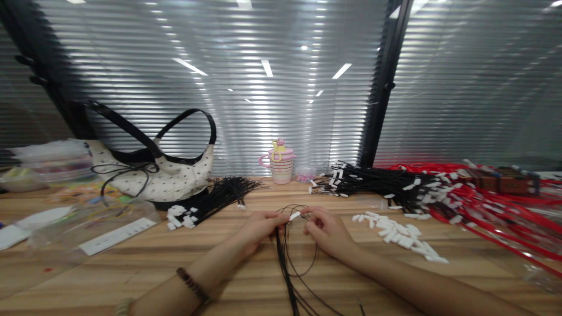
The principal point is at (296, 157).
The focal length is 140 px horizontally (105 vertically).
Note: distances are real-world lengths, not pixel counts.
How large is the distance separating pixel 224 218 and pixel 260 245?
0.135 m

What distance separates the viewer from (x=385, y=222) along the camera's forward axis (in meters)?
0.316

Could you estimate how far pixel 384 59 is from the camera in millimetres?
489

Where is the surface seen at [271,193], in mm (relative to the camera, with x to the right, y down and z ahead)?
(-82, 158, 459)

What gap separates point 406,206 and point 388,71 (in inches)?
22.52

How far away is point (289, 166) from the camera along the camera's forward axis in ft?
1.680

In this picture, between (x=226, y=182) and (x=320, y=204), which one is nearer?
(x=320, y=204)

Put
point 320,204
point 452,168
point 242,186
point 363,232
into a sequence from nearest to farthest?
1. point 363,232
2. point 320,204
3. point 242,186
4. point 452,168

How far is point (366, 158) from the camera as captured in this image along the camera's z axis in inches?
23.63

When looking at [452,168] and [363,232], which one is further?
[452,168]

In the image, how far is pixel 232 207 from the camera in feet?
1.260

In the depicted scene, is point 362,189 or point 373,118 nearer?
point 362,189

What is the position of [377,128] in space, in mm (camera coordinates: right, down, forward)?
(320, -152, 548)

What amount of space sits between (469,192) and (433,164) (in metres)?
0.320

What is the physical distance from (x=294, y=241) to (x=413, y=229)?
0.254 meters

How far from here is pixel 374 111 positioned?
1.788 feet

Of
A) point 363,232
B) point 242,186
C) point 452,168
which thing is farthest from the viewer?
point 452,168

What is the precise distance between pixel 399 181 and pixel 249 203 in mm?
448

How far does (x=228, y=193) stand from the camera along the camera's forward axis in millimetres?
439

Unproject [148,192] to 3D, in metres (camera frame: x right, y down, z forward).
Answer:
(-0.377, 0.118, 0.355)

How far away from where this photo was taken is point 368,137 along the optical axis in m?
0.584

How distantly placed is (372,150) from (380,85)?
318mm

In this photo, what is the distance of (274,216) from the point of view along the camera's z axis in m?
0.294
